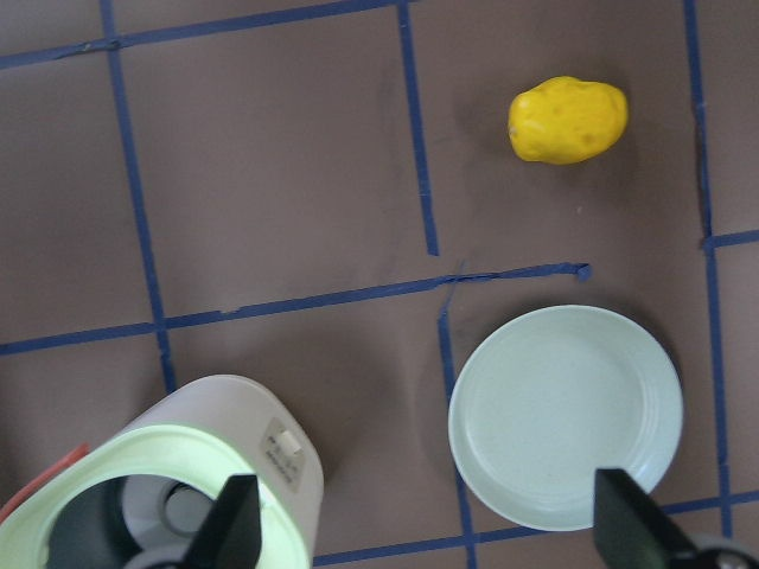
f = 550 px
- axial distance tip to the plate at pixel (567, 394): 309 mm.
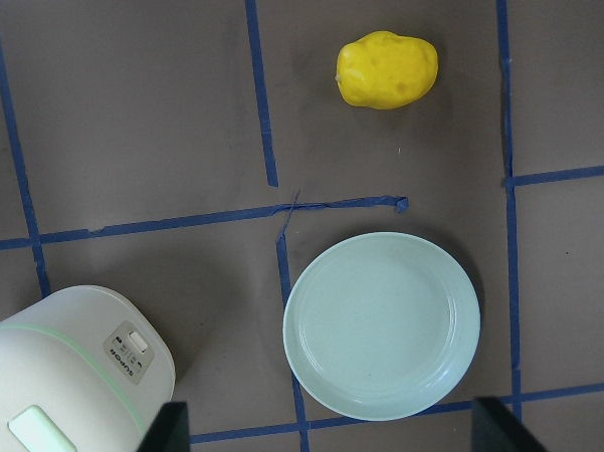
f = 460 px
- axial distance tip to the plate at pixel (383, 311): 311 mm.
